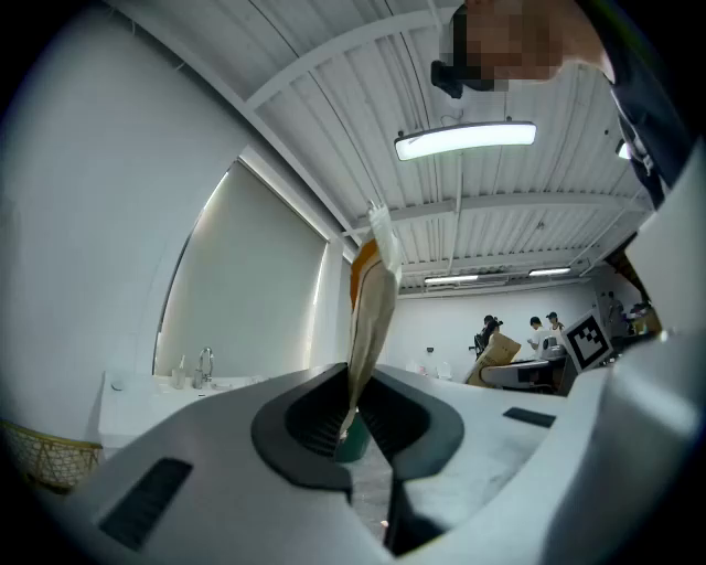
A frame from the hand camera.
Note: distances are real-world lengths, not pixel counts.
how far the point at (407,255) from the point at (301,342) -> I'd say 2.76 m.
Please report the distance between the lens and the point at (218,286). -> About 1.09 m.
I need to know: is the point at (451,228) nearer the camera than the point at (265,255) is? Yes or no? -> no
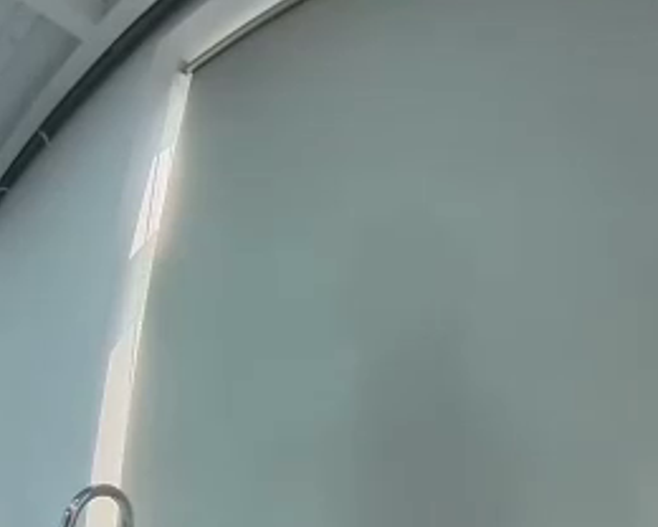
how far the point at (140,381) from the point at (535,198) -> I'd say 1.03 m.
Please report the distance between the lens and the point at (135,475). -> About 0.82 m.
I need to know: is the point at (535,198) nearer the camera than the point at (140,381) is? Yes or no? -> yes
